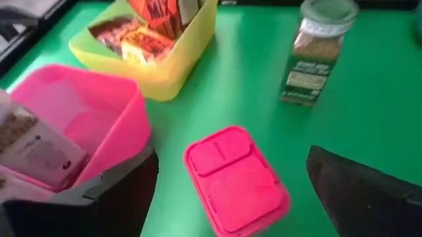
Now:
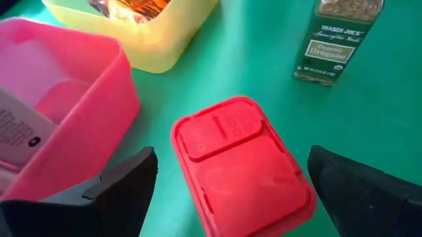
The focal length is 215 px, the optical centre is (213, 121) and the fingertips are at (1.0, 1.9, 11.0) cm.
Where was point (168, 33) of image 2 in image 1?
[173, 70]
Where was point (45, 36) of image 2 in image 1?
[75, 77]
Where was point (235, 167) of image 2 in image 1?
[231, 180]
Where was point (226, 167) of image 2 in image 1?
[225, 180]
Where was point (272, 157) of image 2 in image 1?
[258, 171]
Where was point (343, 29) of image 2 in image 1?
[315, 64]
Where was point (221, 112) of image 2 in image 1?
[220, 139]
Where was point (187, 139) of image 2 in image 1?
[196, 160]
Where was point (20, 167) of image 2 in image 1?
[54, 186]
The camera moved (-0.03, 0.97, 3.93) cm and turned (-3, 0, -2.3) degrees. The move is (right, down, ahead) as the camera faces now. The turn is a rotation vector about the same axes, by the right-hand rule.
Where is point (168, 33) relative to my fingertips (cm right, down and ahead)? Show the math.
Match in image 1: (173, 70)
Lens distortion: small
Corrected for the turn = (173, 70) rotated by (3, 0, 2.3) degrees = (175, 56)
Parallax in y = 56 - 33 = 23 px
Pixels from centre = 56 - 121 = -65 px
Depth = (focal length × move down - pixels from centre × move ahead) / parallax = (215 × 0.97 - (-65) × 3.93) / 23 = (208.55 - (-255.45)) / 23 = 464 / 23 = 20.2 cm
Right of the camera = (x - centre x) × depth / focal length = (168 - 213) × 20.2 / 215 = -4.2 cm
Down from the camera = (y - centre y) × depth / focal length = (33 - 121) × 20.2 / 215 = -8.3 cm
Offset = (right, down, depth) - fingertips = (-4.2, -8.3, 20.2) - (1.0, 1.9, 11.0) = (-5.2, -10.2, 9.2) cm
Between the fingers? no
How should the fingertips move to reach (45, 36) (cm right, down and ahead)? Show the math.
Match in image 1: (75, 77)
Lens distortion: small
Corrected for the turn = (75, 77) rotated by (3, 0, 2.3) degrees = (75, 60)
Parallax in x = 75 - 45 = 30 px
Pixels from centre = 75 - 213 = -138 px
Depth = (focal length × move right - pixels from centre × move ahead) / parallax = (215 × (-0.03) - (-138) × 3.93) / 30 = (-6.45 - (-542.34)) / 30 = 535.89 / 30 = 17.9 cm
Right of the camera ≈ -14.2 cm
Down from the camera ≈ -7.2 cm
Offset = (right, down, depth) - fingertips = (-14.2, -7.2, 17.9) - (1.0, 1.9, 11.0) = (-15.2, -9.1, 6.9) cm
Between the fingers? no
